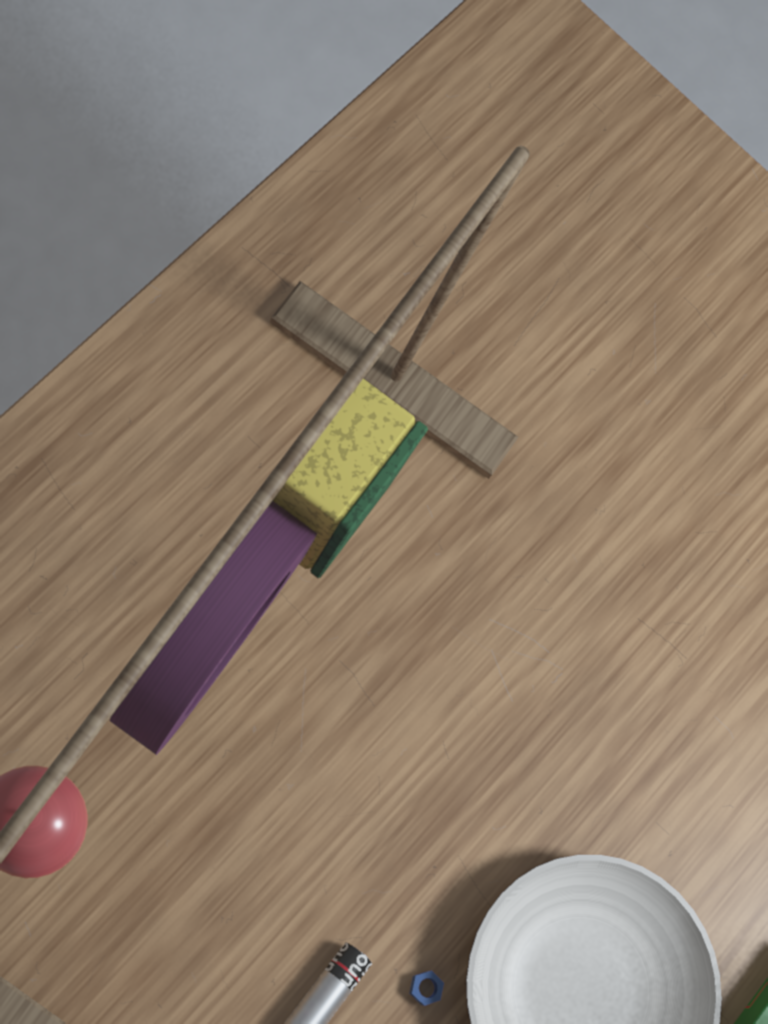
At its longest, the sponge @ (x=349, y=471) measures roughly 6 centimeters.
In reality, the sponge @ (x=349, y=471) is 3 centimeters wide.
